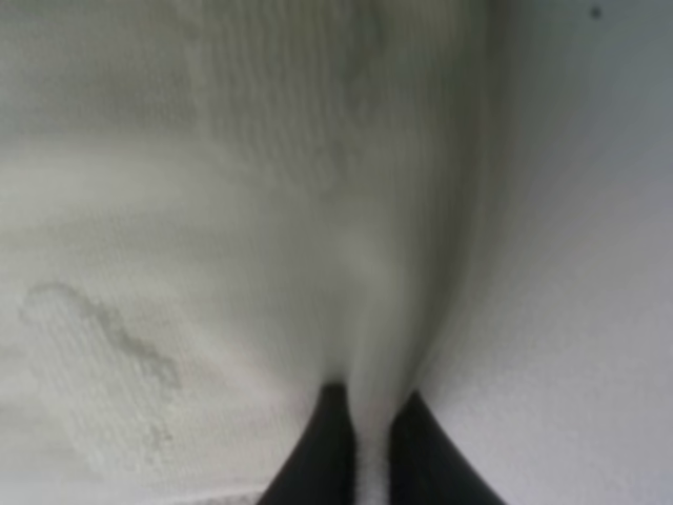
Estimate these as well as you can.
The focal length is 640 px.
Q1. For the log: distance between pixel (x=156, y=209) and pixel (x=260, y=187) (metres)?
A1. 0.017

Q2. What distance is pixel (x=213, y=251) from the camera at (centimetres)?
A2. 10.5

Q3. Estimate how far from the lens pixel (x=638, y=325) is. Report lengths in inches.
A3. 4.1

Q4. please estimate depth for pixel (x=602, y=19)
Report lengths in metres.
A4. 0.088

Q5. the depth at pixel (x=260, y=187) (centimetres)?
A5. 10.0

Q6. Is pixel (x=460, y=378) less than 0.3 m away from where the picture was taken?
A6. Yes

